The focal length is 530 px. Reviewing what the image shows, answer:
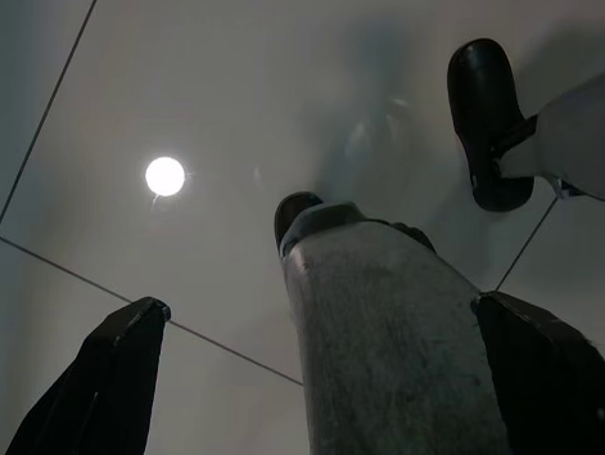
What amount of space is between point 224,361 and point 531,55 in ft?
1.722

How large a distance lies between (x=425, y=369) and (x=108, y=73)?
57.3 centimetres

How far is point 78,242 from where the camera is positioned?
63.1 cm

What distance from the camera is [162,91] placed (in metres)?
0.602

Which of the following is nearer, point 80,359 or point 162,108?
point 80,359

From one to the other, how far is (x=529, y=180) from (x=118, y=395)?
62.3cm

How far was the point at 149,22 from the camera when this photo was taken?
586mm

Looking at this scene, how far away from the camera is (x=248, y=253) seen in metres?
0.649

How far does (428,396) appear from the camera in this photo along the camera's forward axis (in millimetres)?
119

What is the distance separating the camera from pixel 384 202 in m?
0.647

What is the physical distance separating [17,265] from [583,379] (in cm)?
68.7

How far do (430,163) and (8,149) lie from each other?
1.670ft

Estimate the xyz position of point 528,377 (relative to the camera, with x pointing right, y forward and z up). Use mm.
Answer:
(39, 91, -26)

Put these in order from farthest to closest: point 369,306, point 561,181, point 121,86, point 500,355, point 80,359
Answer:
point 121,86 > point 561,181 > point 369,306 > point 500,355 > point 80,359

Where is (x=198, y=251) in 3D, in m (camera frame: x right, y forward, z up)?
(-0.130, 0.642, -0.029)

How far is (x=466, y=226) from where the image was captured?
66.0 cm

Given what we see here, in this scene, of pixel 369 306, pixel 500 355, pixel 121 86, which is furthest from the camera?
pixel 121 86

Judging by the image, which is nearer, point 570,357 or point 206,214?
point 570,357

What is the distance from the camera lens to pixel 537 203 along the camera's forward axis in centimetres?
66.1

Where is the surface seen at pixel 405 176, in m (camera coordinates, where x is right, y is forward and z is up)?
(0.124, 0.642, 0.061)

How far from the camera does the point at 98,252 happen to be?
2.082 ft

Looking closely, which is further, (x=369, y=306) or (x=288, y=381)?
(x=288, y=381)

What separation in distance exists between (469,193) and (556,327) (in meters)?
0.587
